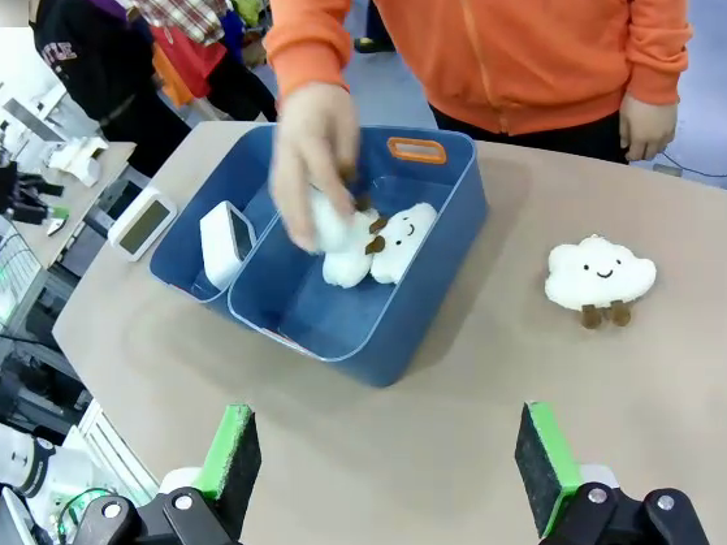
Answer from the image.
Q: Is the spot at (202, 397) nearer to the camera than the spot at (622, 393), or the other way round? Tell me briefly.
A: The spot at (622, 393).
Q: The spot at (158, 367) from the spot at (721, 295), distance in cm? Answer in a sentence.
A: The distance is about 71.9 cm.
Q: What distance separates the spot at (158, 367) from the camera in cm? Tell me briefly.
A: Around 64.7 cm.
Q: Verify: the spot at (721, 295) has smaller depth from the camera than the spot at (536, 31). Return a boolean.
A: True
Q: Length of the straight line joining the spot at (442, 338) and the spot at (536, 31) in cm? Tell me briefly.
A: 36.3 cm or so.
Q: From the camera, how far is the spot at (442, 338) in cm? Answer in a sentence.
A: It's roughly 47.3 cm from the lens.
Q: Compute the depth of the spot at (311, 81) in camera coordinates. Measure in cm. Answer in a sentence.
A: It's roughly 44.2 cm from the lens.
